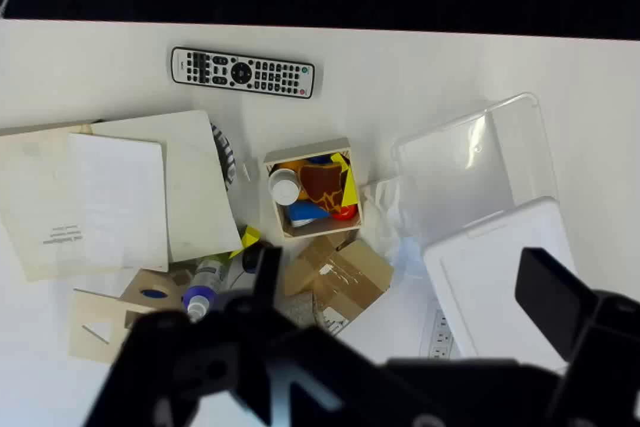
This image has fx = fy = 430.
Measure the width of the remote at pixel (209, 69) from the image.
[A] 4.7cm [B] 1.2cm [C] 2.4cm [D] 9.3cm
A
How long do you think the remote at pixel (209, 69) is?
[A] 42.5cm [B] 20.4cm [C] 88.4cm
B
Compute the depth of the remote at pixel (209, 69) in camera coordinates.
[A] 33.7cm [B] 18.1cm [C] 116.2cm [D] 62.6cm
D
